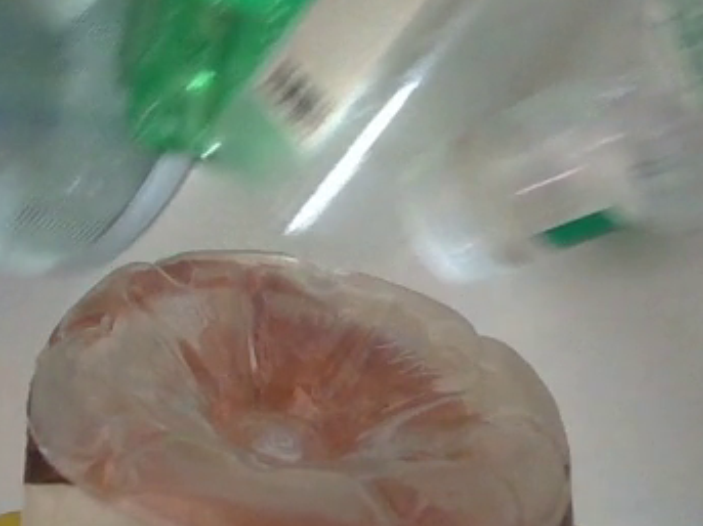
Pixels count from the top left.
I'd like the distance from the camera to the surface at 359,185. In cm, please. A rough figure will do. 24
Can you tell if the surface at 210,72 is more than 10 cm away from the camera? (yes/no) Yes.
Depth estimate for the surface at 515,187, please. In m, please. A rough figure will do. 0.20
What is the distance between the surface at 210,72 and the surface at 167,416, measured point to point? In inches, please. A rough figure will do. 9
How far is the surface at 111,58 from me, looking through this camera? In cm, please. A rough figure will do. 30
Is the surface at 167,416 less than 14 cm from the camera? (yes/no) Yes.
